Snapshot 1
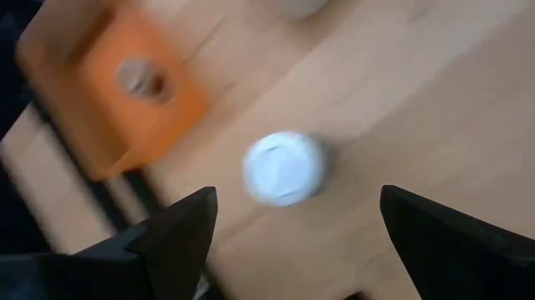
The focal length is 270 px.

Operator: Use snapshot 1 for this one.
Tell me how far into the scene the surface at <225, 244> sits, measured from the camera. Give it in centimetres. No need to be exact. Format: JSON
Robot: {"result_cm": 30}
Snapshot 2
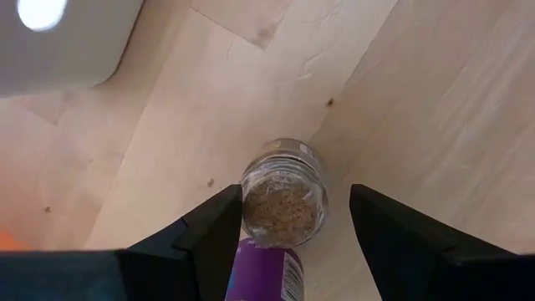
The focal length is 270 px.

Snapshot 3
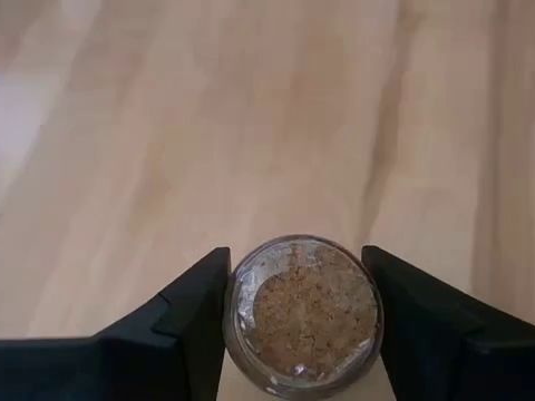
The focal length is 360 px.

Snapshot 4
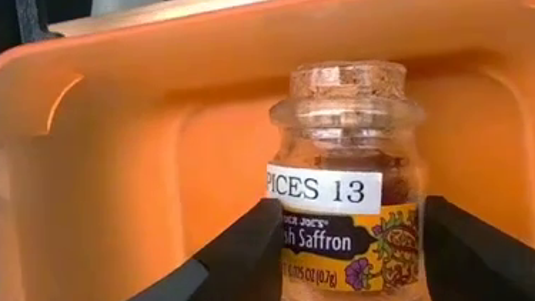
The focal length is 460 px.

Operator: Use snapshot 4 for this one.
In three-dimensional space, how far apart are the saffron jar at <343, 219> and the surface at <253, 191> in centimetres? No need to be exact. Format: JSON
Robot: {"result_cm": 6}
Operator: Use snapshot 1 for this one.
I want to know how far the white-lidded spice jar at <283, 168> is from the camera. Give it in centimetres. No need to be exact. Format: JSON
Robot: {"result_cm": 16}
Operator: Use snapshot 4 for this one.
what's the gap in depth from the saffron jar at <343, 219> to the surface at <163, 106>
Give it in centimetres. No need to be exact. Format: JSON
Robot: {"result_cm": 6}
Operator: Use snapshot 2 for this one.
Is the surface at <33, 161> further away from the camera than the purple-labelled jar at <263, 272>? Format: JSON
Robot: {"result": true}
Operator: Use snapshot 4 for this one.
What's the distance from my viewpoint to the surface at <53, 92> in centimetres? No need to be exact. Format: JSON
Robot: {"result_cm": 11}
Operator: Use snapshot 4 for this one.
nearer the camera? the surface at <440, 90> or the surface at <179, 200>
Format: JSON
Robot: {"result": "surface at <440, 90>"}
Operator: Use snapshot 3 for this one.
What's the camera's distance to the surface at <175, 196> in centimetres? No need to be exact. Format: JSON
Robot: {"result_cm": 18}
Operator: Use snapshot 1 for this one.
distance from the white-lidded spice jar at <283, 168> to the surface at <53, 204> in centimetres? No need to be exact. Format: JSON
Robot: {"result_cm": 38}
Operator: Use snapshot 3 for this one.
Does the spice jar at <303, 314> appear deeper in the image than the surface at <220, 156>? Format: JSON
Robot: {"result": false}
